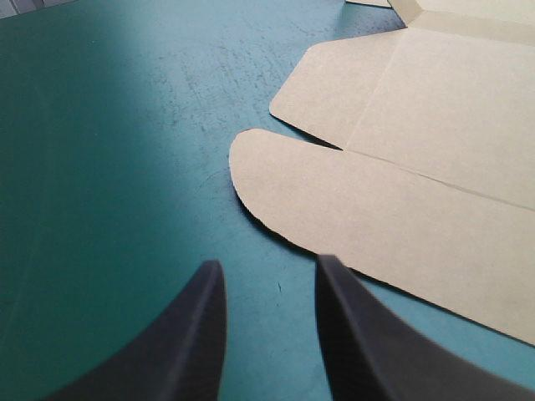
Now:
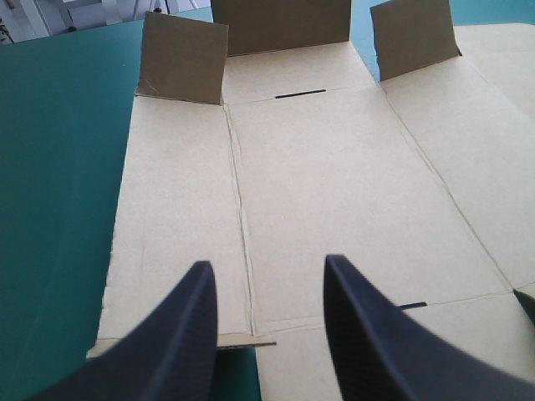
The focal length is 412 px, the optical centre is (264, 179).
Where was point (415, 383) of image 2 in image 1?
on the gripper
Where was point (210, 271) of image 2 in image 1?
on the gripper
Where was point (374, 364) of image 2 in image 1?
on the gripper
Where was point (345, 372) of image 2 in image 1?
on the gripper
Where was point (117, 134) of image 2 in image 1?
[89, 113]
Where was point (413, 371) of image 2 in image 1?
on the gripper
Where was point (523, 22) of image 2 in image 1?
out of view
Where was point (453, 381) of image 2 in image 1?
on the gripper
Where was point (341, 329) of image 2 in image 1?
on the gripper
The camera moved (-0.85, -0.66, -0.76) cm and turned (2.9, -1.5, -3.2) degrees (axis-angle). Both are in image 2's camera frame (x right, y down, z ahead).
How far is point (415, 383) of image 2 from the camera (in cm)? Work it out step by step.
Match in image 1: it moves with the camera, so can't triangulate
Depth by eye ≈ 6.0 cm
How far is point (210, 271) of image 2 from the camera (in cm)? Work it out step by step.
Match in image 1: it moves with the camera, so can't triangulate
Depth by eye ≈ 11.0 cm
